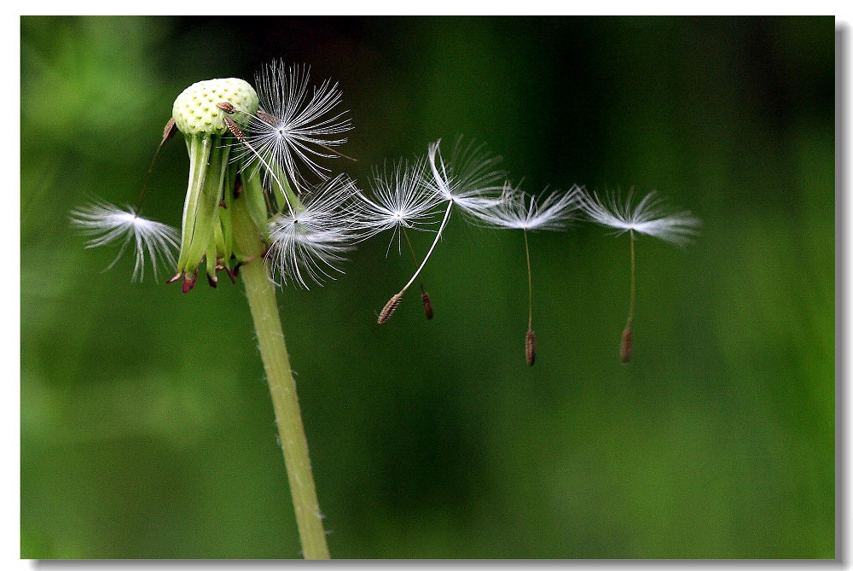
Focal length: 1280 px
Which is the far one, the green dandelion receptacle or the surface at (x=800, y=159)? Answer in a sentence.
Between the green dandelion receptacle and the surface at (x=800, y=159), the object deeper in the scene is the surface at (x=800, y=159).
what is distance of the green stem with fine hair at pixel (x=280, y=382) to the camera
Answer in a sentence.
In this image, the depth of the green stem with fine hair at pixel (x=280, y=382) is roughly 8.9 centimetres.
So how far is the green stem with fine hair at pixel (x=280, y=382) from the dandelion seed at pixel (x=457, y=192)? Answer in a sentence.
The green stem with fine hair at pixel (x=280, y=382) and the dandelion seed at pixel (x=457, y=192) are 2.1 centimetres apart.
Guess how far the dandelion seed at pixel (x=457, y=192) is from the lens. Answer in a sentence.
In camera coordinates, the dandelion seed at pixel (x=457, y=192) has a depth of 9.8 centimetres.
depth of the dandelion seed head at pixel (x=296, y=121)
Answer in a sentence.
From the viewpoint of this photo, the dandelion seed head at pixel (x=296, y=121) is 9.3 centimetres away.
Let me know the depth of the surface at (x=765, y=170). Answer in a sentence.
The image puts the surface at (x=765, y=170) at a depth of 14.5 centimetres.
